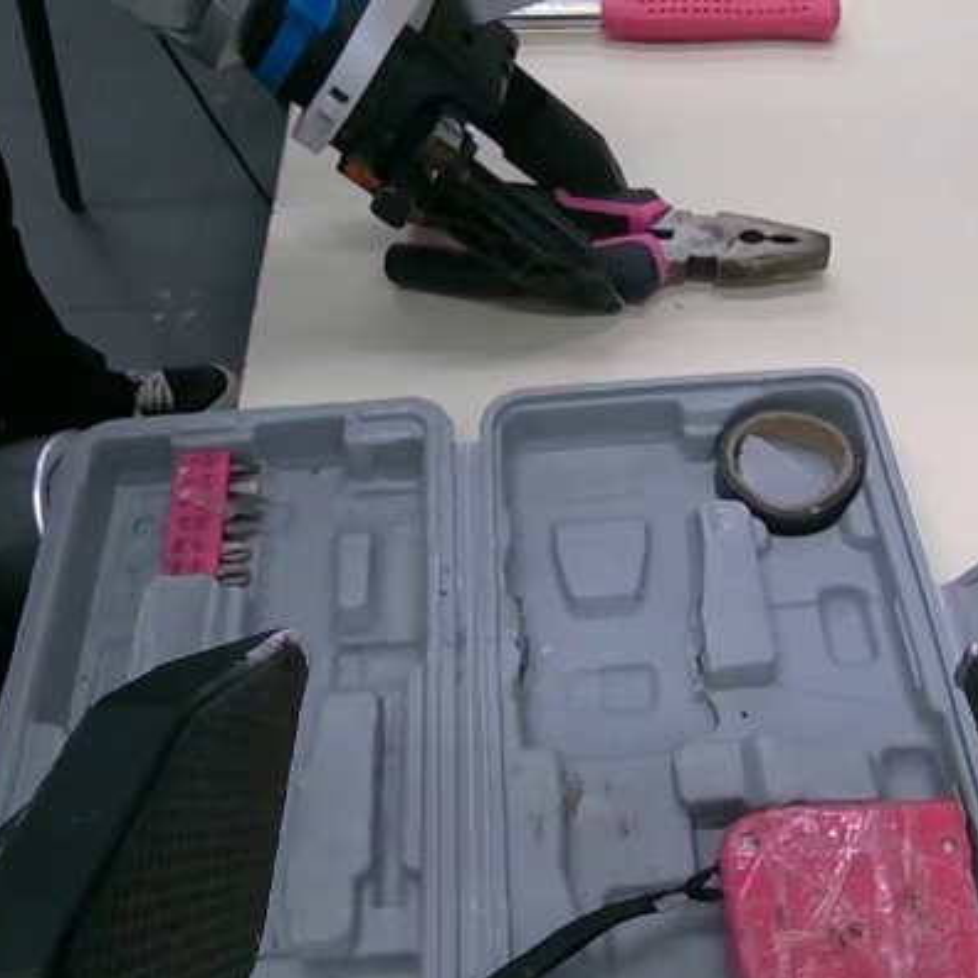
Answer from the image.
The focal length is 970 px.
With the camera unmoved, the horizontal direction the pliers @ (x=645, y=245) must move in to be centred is left.
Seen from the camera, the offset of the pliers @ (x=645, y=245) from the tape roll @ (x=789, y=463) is 0.04 meters left, 0.08 meters up and 0.04 meters forward.
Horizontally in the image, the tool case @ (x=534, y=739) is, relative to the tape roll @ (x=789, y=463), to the left.
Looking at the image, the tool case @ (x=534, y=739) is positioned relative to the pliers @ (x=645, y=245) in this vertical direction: down.
